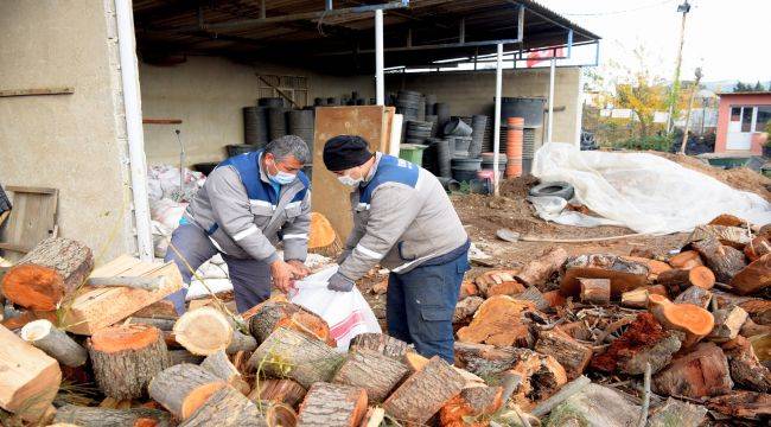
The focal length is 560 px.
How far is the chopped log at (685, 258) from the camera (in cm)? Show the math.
Opposite edges: (667, 262), (700, 257)
Physical size: about 29.8 cm
Size in the image = sqrt((700 - 667)^2 + (262 - 257)^2) = 33 px
Distance from the camera = focal length * physical size / size in the image = 560 * 29.8 / 33 = 505.7 cm
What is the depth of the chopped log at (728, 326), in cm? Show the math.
Opposite edges: (712, 314), (748, 314)
Physical size: about 22.2 cm
Size in the image = 748 - 712 = 36 px
Distance from the camera = focal length * physical size / size in the image = 560 * 22.2 / 36 = 345.3 cm
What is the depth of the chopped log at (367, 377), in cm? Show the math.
Opposite edges: (346, 354), (400, 383)
Physical size: about 25.4 cm
Size in the image = sqrt((400 - 346)^2 + (383 - 354)^2) = 61 px
Distance from the camera = focal length * physical size / size in the image = 560 * 25.4 / 61 = 233.2 cm
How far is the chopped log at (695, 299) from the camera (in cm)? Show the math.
Opposite edges: (675, 297), (710, 304)
Physical size: about 25.2 cm
Size in the image = sqrt((710 - 675)^2 + (304 - 297)^2) = 36 px
Distance from the camera = focal length * physical size / size in the image = 560 * 25.2 / 36 = 392.0 cm
